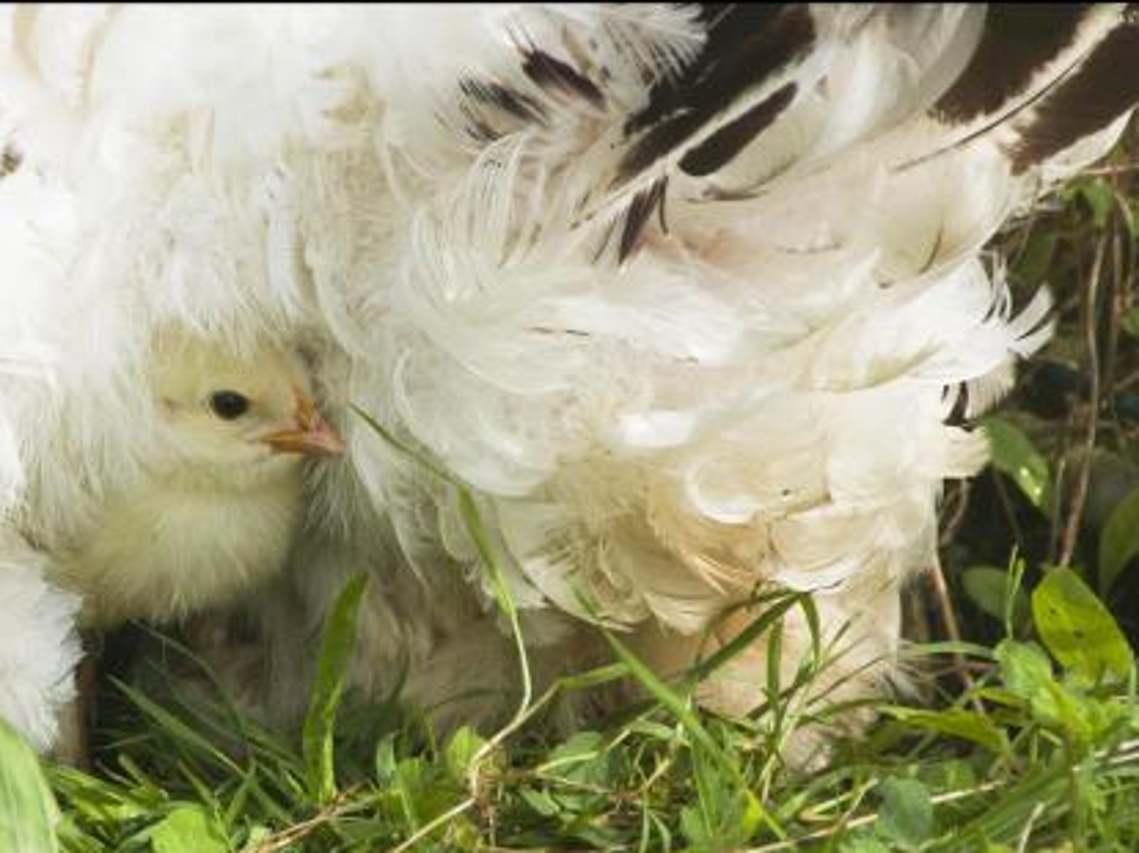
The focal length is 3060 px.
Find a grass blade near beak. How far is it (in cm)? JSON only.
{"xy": [331, 689], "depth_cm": 62.5}
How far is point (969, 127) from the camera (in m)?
0.58
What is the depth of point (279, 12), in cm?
57.4
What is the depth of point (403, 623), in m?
0.66
